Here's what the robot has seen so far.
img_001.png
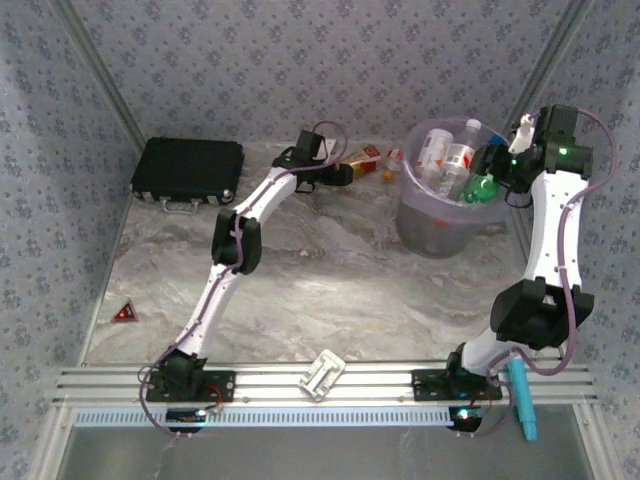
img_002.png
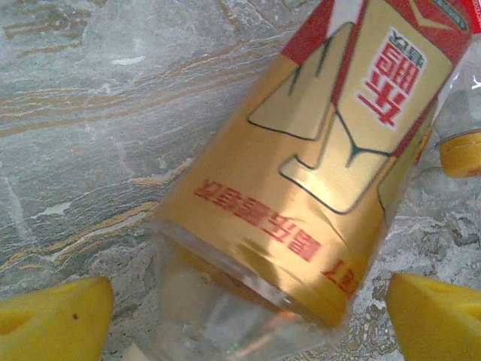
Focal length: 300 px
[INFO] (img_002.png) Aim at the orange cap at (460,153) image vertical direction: Up.
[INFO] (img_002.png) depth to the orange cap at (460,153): 6.0 inches.
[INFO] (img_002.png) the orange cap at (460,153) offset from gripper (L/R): Right 4.3 inches.
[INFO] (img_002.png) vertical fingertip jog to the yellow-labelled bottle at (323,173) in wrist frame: Up 1.6 inches.
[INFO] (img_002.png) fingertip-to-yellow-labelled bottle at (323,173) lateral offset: Right 0.7 inches.
